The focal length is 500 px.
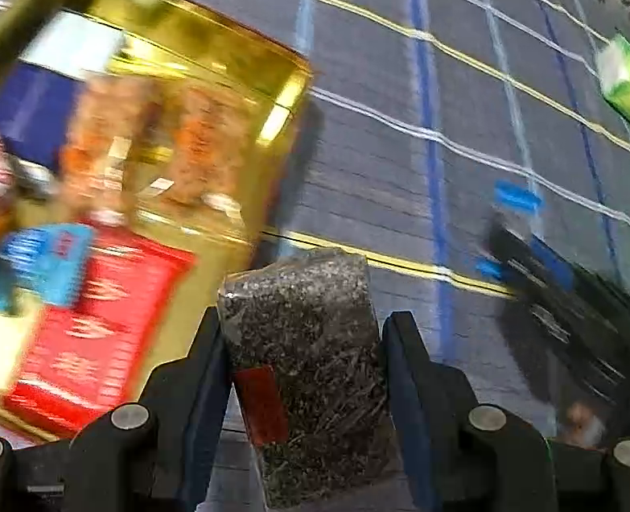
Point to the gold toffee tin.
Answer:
(290, 102)

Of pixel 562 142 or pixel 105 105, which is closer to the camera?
pixel 105 105

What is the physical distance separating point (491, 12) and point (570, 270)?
0.324 metres

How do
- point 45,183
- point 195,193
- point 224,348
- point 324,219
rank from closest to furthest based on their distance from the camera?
point 224,348 → point 45,183 → point 195,193 → point 324,219

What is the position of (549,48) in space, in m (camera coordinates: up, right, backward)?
(0.233, 0.275, -0.491)

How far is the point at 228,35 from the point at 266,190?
103 millimetres

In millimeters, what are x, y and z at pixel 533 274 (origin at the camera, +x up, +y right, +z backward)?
(-13, 127, -270)

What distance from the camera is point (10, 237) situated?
0.636 feet

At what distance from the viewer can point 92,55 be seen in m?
0.248

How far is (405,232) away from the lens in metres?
0.312

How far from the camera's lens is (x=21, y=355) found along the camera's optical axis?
0.202 meters

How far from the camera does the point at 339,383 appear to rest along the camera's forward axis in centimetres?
10.7

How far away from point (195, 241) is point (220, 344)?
15.8 cm

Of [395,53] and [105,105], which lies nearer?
[105,105]

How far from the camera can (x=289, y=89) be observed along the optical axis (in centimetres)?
28.2

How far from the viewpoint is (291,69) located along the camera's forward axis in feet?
0.889

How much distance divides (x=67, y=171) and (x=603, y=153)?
0.492m

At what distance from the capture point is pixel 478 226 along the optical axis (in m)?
0.338

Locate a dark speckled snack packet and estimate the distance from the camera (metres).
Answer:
(306, 368), 0.106 metres
